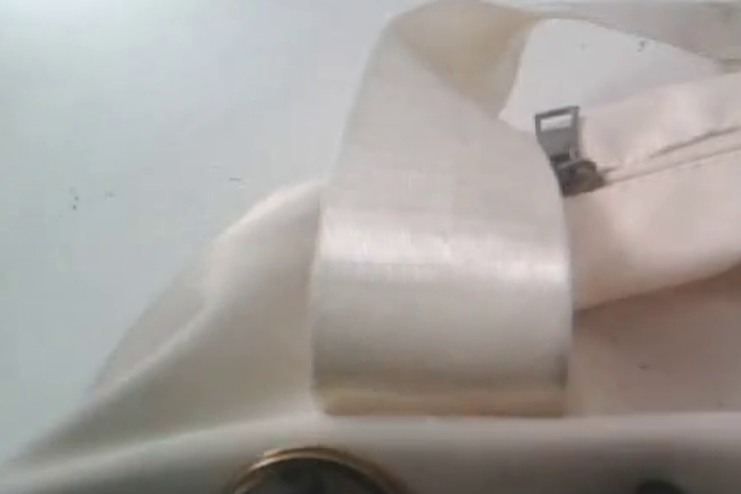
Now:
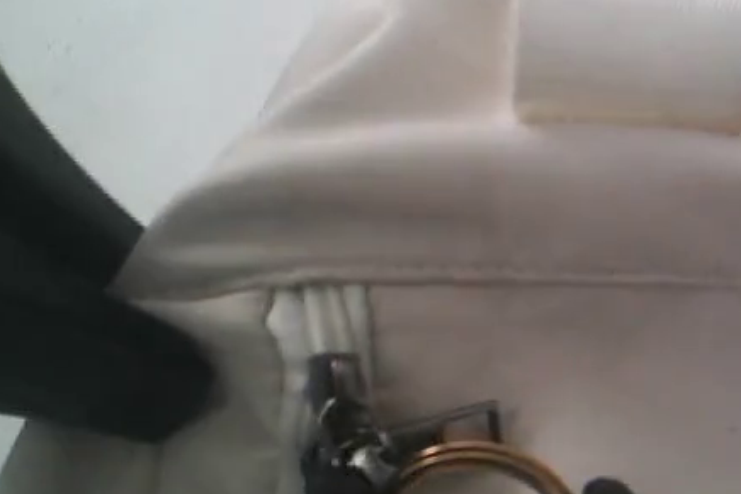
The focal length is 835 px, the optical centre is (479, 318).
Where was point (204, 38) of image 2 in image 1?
[75, 273]
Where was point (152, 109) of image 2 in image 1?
[12, 345]
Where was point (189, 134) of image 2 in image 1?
[49, 373]
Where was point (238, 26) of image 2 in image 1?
[111, 262]
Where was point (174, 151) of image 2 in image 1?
[31, 391]
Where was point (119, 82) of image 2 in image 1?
out of view
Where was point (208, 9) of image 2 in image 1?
[81, 245]
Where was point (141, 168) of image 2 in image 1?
out of view
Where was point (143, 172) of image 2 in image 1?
out of view
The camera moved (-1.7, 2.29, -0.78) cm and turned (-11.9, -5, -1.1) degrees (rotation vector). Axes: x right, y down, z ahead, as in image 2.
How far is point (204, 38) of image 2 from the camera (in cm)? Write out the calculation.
Match in image 1: (75, 273)
Lens distortion: small
With the camera's turn undone = (75, 273) rotated by (11.9, 5, 1.1) degrees = (152, 92)
Disparity in y = 92 - 38 = 54 px
Pixels from centre = 92 - 318 = -226 px
Depth = (focal length × move down - pixels from centre × move ahead) / disparity = (835 × 2.29 - (-226) × (-0.78)) / 54 = (1912.15 - 176.28) / 54 = 1735.87 / 54 = 32.1 cm
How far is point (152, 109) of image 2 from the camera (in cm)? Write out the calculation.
Match in image 1: (12, 345)
Lens distortion: small
With the camera's turn undone = (12, 345) rotated by (11.9, 5, 1.1) degrees = (98, 164)
Disparity in y = 164 - 109 = 55 px
Pixels from centre = 164 - 318 = -154 px
Depth = (focal length × move down - pixels from centre × move ahead) / disparity = (835 × 2.29 - (-154) × (-0.78)) / 55 = (1912.15 - 120.12) / 55 = 1792.03 / 55 = 32.6 cm
